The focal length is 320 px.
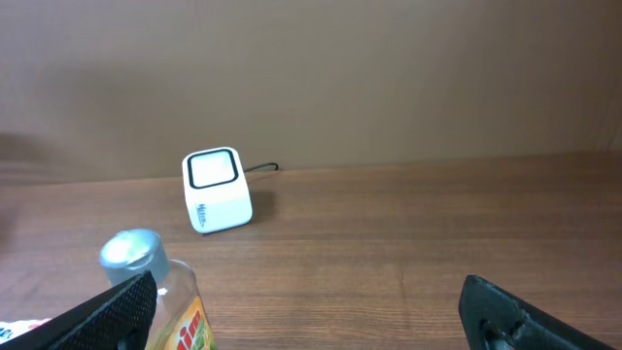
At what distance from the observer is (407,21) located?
19.65 inches

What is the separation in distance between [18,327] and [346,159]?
51.5 centimetres

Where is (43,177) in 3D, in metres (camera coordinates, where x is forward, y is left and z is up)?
(0.694, 0.589, -0.007)

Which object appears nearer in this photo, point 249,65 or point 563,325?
point 563,325

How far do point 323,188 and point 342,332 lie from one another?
0.939 feet

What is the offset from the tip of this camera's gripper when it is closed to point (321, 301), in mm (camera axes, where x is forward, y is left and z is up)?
(234, -14, -98)

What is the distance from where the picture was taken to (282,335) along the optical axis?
297mm

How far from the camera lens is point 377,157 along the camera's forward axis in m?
0.611

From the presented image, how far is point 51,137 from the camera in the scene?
0.648 m

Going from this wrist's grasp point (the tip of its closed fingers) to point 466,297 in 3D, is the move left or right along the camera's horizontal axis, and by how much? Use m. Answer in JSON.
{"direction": "right", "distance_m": 0.047}

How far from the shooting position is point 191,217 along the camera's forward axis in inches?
17.59

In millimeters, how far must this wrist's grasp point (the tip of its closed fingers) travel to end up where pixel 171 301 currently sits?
125

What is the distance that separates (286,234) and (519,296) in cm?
27.7

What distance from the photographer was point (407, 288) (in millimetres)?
334

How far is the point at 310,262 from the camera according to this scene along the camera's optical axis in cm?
38.4

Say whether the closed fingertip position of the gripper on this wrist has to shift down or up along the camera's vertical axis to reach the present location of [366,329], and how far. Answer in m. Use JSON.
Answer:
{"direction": "down", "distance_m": 0.111}

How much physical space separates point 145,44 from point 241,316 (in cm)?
48.9

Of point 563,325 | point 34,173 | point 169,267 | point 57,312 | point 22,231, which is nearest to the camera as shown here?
point 563,325

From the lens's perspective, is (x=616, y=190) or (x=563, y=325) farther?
(x=616, y=190)

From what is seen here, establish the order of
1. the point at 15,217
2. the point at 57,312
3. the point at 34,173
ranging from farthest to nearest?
1. the point at 34,173
2. the point at 15,217
3. the point at 57,312

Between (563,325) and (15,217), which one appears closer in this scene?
(563,325)

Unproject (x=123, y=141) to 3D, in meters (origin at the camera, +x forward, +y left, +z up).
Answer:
(0.639, 0.375, 0.067)

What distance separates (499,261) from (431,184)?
19.2cm

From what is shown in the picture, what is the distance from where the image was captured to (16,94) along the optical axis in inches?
24.08

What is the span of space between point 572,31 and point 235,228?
602 mm

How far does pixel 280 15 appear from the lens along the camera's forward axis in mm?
510

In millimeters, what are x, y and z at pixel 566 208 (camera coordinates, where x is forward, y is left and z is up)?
(434, -360, -47)
